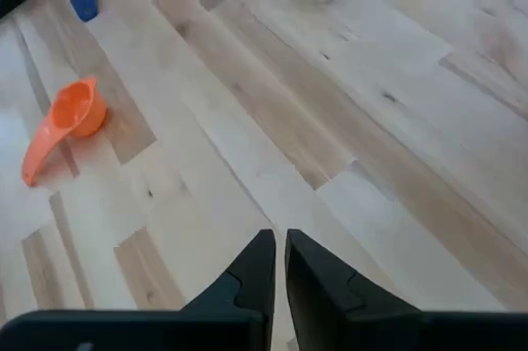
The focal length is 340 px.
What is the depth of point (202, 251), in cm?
28.4
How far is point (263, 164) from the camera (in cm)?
30.0
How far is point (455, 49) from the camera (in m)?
0.29
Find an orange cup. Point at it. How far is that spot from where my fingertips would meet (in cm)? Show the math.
Where the fingertips would meet: at (282, 243), depth ≈ 10.9 cm
Orange cup: at (65, 123), depth ≈ 35.6 cm
Ahead = object depth - fingertip depth = 35.6 - 10.9 = 24.7 cm
Right of the fingertips ≈ -20.7 cm
Down from the fingertips ≈ -8.7 cm
Distance = √(ahead² + right² + down²) = √(24.7² + (-20.7)² + (-8.7)²) = 33.4 cm
